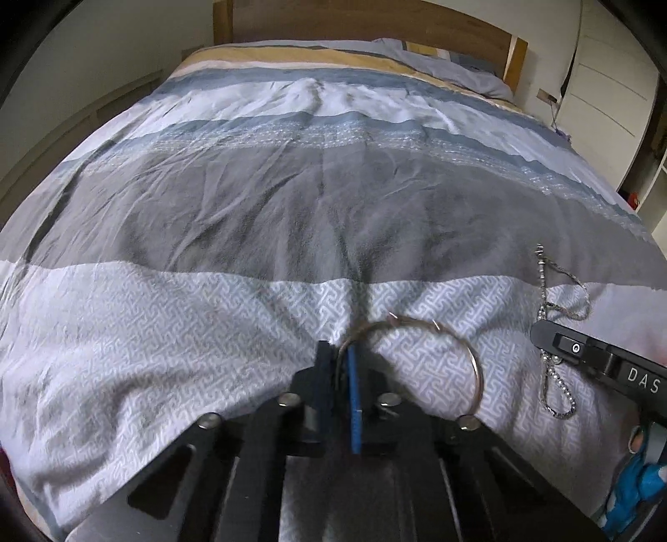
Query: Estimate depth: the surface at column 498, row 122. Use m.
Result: 0.458
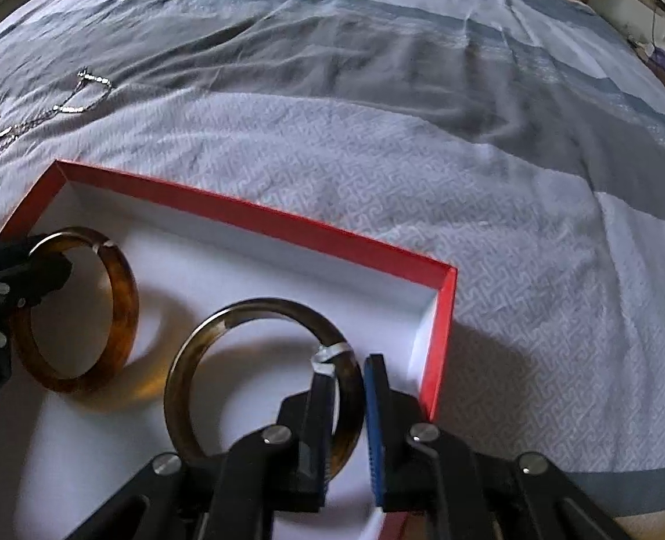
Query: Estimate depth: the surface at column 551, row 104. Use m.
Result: 0.242
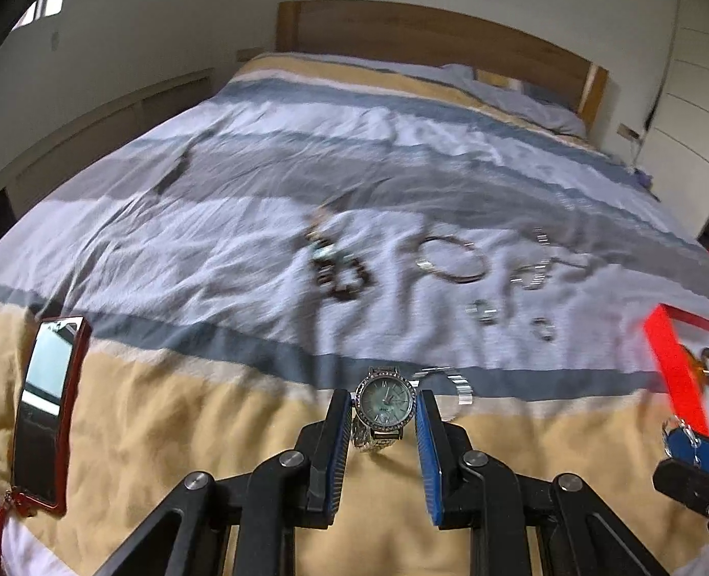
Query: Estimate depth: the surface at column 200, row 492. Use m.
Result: 0.060
